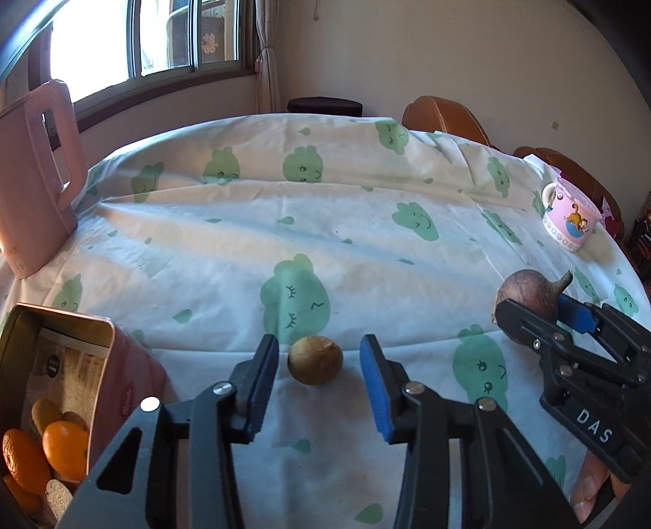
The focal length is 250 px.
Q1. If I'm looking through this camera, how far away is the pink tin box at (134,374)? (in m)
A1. about 0.086 m

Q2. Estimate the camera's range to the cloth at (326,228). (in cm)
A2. about 20.5 cm

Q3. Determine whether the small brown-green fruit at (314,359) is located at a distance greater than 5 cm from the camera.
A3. yep

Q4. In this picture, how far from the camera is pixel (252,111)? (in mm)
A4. about 1698 mm

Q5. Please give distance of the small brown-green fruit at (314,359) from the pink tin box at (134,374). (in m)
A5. about 0.087 m

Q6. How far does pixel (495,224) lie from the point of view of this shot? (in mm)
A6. about 237 mm

